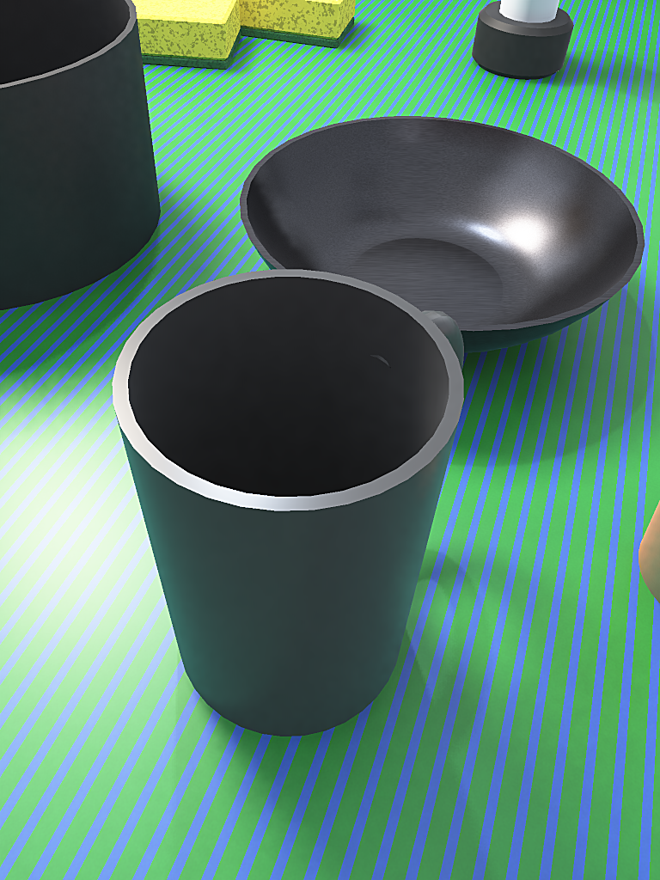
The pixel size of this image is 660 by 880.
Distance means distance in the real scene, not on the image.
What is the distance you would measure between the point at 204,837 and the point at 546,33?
540 mm

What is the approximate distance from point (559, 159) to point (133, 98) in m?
0.21

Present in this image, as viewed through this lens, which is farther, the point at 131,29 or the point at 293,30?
the point at 293,30

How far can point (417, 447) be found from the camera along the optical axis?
174 millimetres

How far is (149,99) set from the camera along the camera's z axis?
0.48 meters

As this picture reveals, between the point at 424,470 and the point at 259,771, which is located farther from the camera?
the point at 259,771

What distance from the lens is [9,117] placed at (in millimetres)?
267

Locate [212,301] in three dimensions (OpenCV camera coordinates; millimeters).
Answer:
(-27, -32, 162)

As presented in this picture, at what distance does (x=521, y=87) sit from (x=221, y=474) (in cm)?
44.6

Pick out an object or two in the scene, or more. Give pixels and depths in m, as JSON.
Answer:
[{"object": "sponge", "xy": [188, 32], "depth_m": 0.498}, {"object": "bowl", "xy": [449, 222], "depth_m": 0.375}]

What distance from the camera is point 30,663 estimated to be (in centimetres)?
21.2

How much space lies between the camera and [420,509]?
0.14 m

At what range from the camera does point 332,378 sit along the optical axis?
0.19m

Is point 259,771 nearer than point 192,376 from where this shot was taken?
No

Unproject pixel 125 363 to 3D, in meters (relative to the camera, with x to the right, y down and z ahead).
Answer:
(-0.042, -0.016, 0.143)

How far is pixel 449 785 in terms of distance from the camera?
0.634ft

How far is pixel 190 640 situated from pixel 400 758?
7.1 cm

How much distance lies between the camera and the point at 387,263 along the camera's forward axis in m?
0.35
